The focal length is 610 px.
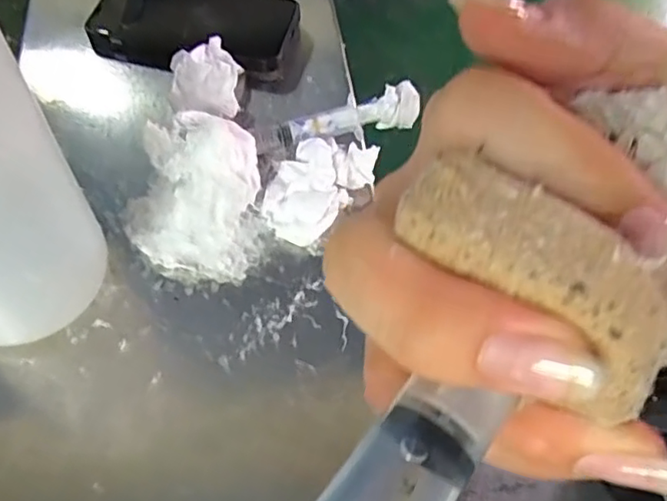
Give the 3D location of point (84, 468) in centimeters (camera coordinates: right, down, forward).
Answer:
(-11.8, 10.4, 29.1)

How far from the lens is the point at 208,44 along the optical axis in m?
0.40

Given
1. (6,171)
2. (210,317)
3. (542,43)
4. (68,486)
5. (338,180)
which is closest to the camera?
(542,43)

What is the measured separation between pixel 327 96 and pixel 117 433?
259mm

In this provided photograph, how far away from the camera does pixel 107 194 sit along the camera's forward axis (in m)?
0.38

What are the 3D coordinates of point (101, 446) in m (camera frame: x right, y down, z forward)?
(-0.113, 0.095, 0.297)

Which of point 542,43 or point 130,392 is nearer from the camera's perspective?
point 542,43

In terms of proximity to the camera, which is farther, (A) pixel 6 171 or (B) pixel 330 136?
(B) pixel 330 136

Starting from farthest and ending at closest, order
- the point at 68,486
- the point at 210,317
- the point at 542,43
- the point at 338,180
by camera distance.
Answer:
the point at 338,180, the point at 210,317, the point at 68,486, the point at 542,43

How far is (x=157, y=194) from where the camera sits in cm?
36.9

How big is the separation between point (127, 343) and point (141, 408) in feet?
0.12

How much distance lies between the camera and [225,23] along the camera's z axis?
471mm

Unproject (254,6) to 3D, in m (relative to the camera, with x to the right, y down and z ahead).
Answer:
(-0.060, -0.187, 0.467)

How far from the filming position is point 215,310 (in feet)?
1.11

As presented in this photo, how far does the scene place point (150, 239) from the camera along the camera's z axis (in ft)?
1.16

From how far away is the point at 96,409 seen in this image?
0.31m

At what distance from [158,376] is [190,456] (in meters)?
0.04

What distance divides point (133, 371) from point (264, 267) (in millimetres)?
91

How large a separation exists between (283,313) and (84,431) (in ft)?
0.38

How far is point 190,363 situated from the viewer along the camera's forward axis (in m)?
0.32

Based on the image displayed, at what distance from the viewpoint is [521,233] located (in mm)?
87

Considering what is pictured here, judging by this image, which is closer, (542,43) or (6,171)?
(542,43)
